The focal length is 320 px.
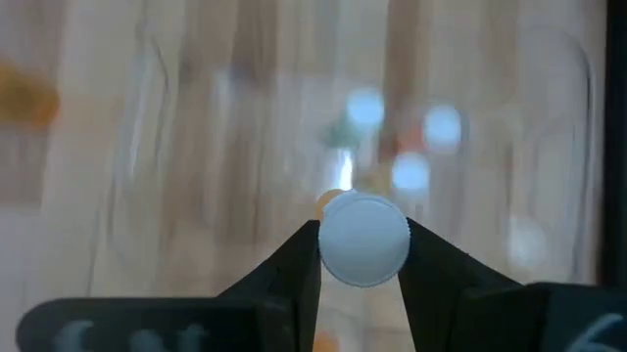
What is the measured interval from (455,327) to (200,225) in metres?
0.229

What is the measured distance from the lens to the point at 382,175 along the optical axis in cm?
28.1

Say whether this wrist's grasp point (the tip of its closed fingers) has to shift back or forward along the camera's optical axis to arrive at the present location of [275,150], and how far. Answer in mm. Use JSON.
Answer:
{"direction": "forward", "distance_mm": 160}

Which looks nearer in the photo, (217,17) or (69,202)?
(69,202)

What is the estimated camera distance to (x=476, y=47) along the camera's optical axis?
0.303 meters

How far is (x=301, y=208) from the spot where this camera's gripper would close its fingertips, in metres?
0.162

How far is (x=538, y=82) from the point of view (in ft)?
1.022

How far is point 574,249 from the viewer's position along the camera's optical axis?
1.007 feet

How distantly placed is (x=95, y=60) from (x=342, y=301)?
28.2 centimetres

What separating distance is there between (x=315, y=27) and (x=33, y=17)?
0.730 feet

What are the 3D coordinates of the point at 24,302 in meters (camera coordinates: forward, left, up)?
(0.235, 0.216, -0.093)

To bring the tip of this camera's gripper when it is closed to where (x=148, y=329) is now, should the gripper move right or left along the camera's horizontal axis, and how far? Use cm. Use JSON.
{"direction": "left", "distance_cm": 3.0}

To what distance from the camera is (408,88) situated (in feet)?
0.951

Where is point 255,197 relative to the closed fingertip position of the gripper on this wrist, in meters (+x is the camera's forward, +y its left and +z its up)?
(0.155, 0.061, 0.002)

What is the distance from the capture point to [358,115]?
0.281 meters

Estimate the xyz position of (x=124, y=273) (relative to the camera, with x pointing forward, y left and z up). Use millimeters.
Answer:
(246, 149, -75)

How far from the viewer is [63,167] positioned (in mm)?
243

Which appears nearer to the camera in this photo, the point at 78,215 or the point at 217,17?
the point at 78,215

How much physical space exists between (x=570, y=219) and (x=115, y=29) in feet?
1.463

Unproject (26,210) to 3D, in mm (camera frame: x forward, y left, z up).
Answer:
(238, 218, -25)

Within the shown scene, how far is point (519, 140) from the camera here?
1.001 feet

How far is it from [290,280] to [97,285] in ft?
0.801

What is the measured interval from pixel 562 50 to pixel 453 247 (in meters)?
0.351

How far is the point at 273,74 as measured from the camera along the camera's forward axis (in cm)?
27.2
